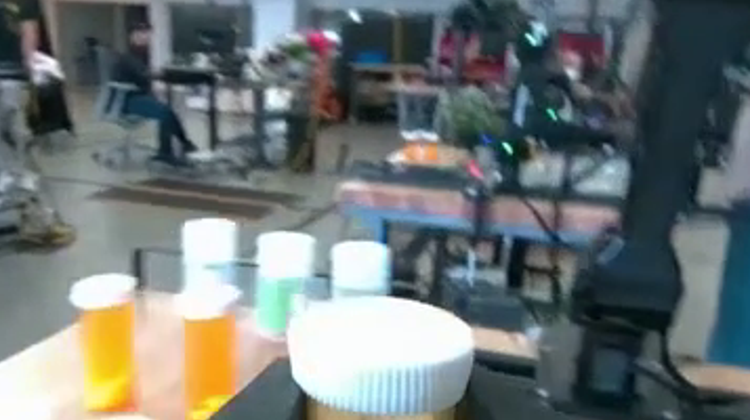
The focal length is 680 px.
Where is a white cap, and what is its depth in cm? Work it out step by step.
Position in the image: (383, 349)
Opposite edges: (290, 355), (471, 355)
Apparent size = 471 - 290 = 181 px
Physical size ≈ 2.5 cm
Distance = focal length · physical size / apparent size = 680 · 2.5 / 181 = 9.4 cm
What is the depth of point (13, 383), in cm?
35.2
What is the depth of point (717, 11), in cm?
51.6
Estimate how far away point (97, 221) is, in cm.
433.5
